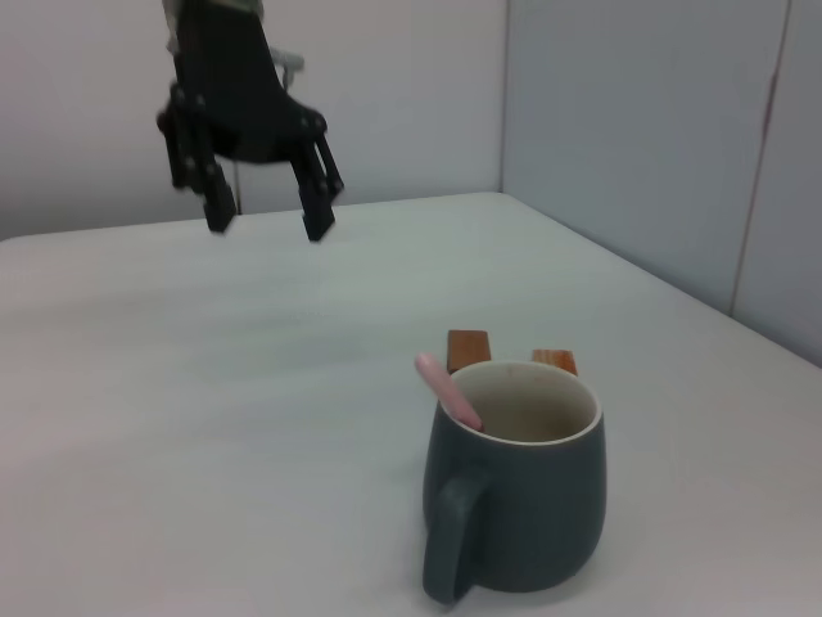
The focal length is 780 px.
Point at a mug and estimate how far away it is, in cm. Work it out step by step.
Position in the image: (515, 491)
Opposite edges: (424, 482), (605, 482)
Size in the image = 605 - 424 = 181 px
True size: about 8.8 cm
Depth = focal length * true size / size in the image = 780 * 8.8 / 181 = 37.9 cm
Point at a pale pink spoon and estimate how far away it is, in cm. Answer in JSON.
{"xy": [457, 408], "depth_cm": 35.8}
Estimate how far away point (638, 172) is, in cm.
77.4
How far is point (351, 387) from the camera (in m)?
0.558
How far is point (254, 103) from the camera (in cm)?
46.2
